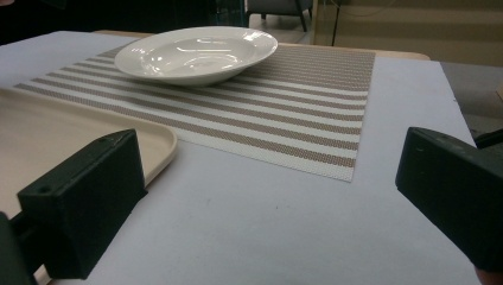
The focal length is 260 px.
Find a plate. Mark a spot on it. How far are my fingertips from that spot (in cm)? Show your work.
Where the fingertips would meet: at (271, 157), depth ≈ 11.2 cm
Plate: at (196, 54), depth ≈ 40.2 cm
Ahead = object depth - fingertip depth = 40.2 - 11.2 = 29.0 cm
Right of the fingertips ≈ -9.4 cm
Down from the fingertips ≈ -14.4 cm
Total distance = √(ahead² + right² + down²) = √(29.0² + (-9.4)² + (-14.4)²) = 33.7 cm
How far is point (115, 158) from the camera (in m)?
0.073
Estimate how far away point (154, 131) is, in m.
0.234
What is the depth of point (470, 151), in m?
0.065
